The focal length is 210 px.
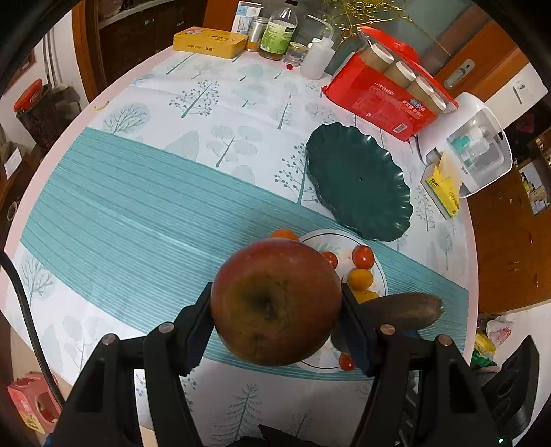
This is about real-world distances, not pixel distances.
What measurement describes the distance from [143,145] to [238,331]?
11.94 inches

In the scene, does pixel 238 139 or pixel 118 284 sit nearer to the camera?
pixel 118 284

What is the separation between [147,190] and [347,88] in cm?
45.0

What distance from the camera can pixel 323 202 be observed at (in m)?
0.316

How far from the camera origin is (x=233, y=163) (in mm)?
289

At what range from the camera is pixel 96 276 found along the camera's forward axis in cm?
18.3

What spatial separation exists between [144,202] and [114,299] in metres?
0.126

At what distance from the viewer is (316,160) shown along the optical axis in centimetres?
31.8

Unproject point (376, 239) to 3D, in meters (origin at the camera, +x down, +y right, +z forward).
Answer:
(0.010, 0.156, 0.297)

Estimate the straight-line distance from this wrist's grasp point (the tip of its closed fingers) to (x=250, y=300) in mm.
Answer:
52

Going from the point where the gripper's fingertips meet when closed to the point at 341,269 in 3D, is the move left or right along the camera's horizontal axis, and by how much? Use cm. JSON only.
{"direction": "right", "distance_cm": 9.6}

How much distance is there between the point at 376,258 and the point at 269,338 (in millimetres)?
293

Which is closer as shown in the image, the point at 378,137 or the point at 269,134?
the point at 269,134

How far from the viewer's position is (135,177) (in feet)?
0.776

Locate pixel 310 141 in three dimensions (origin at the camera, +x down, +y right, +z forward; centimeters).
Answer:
(-14.9, 5.9, 31.7)

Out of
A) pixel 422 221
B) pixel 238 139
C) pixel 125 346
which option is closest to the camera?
pixel 125 346

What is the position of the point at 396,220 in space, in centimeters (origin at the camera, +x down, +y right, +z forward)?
(-2.2, 22.2, 33.9)

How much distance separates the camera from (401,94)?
337 mm

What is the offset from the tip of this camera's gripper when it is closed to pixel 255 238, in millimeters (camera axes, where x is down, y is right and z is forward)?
(-28, -23, 134)

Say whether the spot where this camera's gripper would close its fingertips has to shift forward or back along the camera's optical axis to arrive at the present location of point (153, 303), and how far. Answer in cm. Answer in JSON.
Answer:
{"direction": "forward", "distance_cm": 7.0}

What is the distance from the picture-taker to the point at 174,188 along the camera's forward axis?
0.822 feet

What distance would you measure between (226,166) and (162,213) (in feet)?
0.360

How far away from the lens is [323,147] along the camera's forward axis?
0.340 meters

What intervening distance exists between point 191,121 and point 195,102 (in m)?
0.054

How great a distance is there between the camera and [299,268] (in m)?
0.083

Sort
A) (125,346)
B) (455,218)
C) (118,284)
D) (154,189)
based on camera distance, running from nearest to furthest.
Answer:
(125,346) → (118,284) → (154,189) → (455,218)

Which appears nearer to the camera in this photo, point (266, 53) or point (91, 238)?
point (91, 238)
